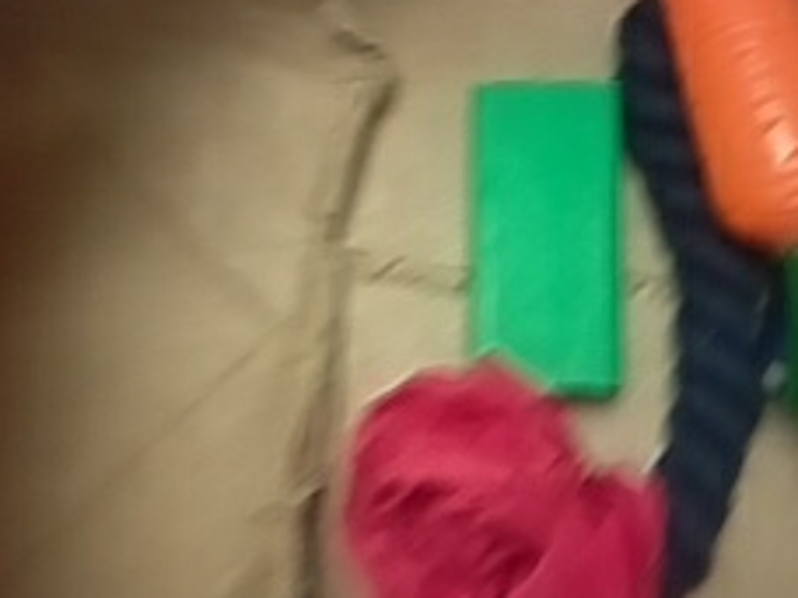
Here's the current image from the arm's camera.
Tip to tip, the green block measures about six centimetres.
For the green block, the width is three centimetres.
